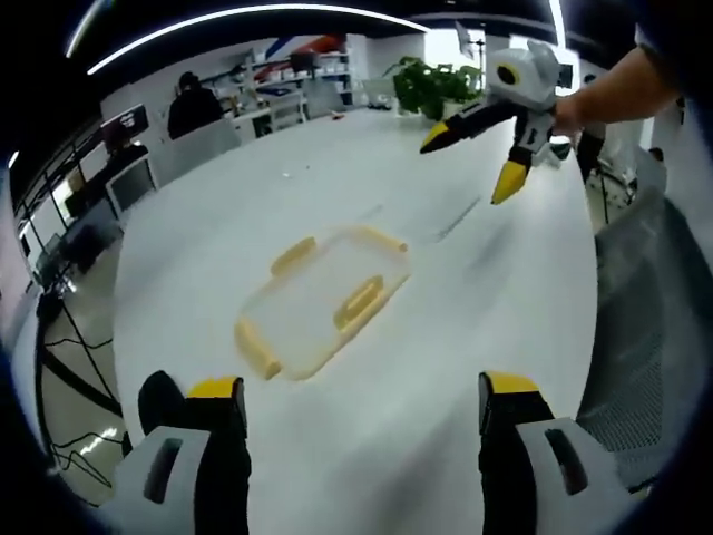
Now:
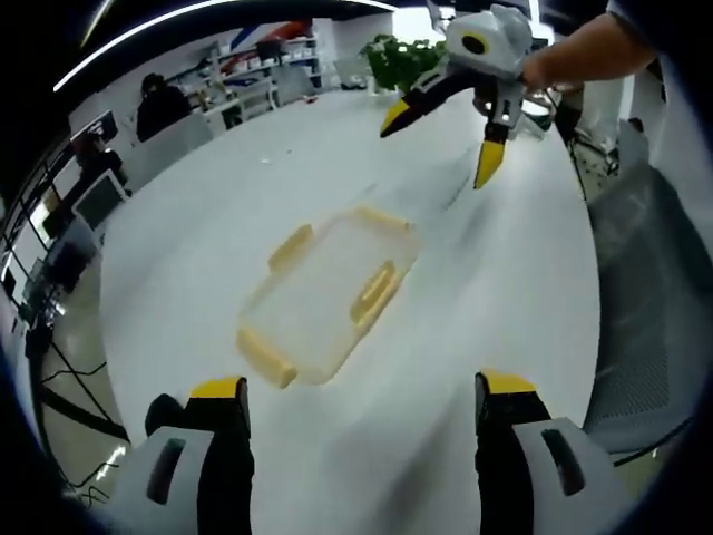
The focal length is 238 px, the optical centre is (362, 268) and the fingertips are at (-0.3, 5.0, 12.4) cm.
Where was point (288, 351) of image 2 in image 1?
[276, 347]
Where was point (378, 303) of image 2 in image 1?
[363, 314]
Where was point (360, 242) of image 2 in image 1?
[358, 258]
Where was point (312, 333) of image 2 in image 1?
[301, 335]
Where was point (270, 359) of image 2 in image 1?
[258, 353]
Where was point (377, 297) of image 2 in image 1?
[362, 308]
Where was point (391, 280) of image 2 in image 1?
[379, 294]
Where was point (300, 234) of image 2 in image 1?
[302, 245]
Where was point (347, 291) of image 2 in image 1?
[334, 301]
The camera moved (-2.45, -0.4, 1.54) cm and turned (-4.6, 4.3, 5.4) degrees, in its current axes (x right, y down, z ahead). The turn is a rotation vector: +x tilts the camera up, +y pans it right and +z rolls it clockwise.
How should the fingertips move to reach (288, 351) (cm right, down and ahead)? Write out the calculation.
Same point in image 1: (276, 347)
Lens distortion: too large to triangulate
Depth ≈ 17.9 cm
Right of the camera ≈ -6.0 cm
Down from the camera ≈ 6.7 cm
Offset = (right, down, depth) − fingertips = (-6.0, 6.7, 17.9) − (-0.3, 5.0, 12.4) = (-5.7, 1.7, 5.5) cm
If I closed now, would that point be between the fingertips? no
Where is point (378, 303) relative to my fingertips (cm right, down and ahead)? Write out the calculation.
Same point in image 1: (363, 314)
Lens distortion: small
Corrected for the turn = (363, 314) rotated by (4.6, -4.3, -5.4) degrees = (349, 295)
Disparity in x = 349 − 378 = -29 px
Pixels from centre = 349 − 362 = -13 px
Depth = (focal length × move right − pixels from centre × move ahead) ÷ disparity = (238 × (-2.45) − (-13) × 1.54) ÷ (-29) = (-583.1 − (-20.02)) ÷ (-29) = -563.08 ÷ (-29) = 19.4 cm
Right of the camera = (x − centre x) × depth ÷ focal length = (378 − 362) × 19.4 ÷ 238 = 1.3 cm
Down from the camera = (y − centre y) × depth ÷ focal length = (303 − 268) × 19.4 ÷ 238 = 2.9 cm
Offset = (right, down, depth) − fingertips = (1.3, 2.9, 19.4) − (-0.3, 5.0, 12.4) = (1.6, -2.1, 7.0) cm
If I closed now, would that point be between the fingertips? no
